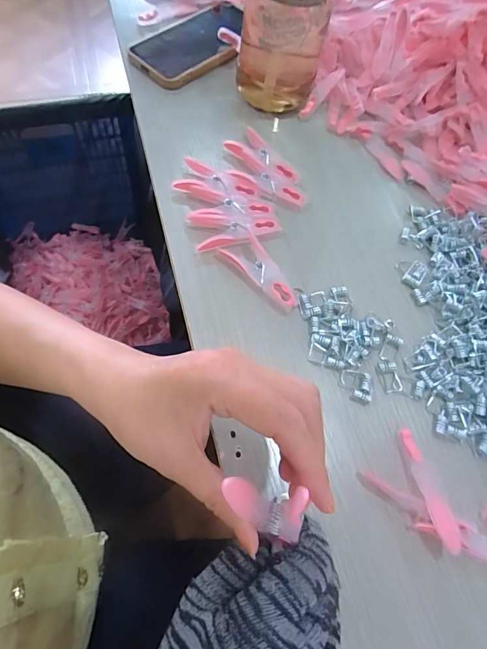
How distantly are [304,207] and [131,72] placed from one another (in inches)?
10.24

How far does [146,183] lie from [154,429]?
104.2cm

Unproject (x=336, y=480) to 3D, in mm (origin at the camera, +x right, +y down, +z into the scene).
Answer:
(64, 109, 279)

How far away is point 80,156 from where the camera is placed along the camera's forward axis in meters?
1.019

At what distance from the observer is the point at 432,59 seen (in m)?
0.434

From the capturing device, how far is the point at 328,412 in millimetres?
298

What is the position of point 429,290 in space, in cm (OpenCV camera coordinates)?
(15.6, -2.8, 34.5)

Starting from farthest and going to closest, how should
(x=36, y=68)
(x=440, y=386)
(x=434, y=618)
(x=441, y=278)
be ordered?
(x=36, y=68)
(x=441, y=278)
(x=440, y=386)
(x=434, y=618)

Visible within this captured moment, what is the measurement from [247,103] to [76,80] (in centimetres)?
148.4

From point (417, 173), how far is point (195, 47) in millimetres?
290

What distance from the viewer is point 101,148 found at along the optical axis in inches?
39.76

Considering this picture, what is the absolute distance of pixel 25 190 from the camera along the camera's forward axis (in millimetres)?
1047

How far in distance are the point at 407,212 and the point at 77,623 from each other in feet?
1.451

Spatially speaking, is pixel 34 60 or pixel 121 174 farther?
pixel 34 60

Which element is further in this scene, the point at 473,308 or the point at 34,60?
the point at 34,60

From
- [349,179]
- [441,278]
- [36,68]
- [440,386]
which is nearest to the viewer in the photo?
[440,386]

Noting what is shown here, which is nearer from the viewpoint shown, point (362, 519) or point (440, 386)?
point (362, 519)

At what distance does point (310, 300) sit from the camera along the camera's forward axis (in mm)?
333

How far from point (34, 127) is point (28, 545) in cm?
96.9

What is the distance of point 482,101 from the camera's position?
0.416 meters

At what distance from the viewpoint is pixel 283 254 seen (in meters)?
0.353

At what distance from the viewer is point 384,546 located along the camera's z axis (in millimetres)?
265

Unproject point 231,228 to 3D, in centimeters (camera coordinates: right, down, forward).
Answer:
(-1.1, -8.3, 34.9)
